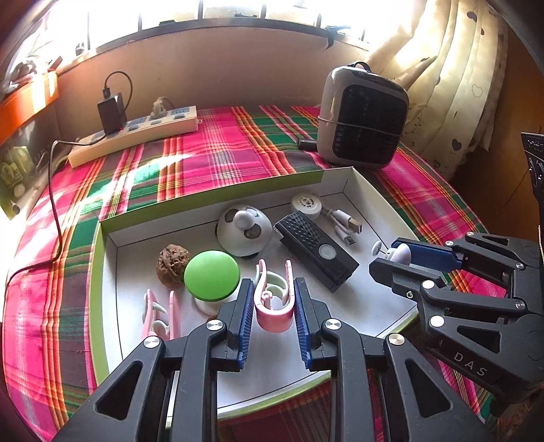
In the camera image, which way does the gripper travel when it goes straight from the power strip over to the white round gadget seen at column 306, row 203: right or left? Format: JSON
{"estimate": "right"}
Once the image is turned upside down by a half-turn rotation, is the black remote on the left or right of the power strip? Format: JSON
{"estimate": "left"}
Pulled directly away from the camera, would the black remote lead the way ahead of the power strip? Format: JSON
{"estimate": "no"}
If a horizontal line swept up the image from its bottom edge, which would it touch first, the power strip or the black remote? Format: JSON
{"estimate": "the black remote"}
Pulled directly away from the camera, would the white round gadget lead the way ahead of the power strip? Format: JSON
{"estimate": "no"}
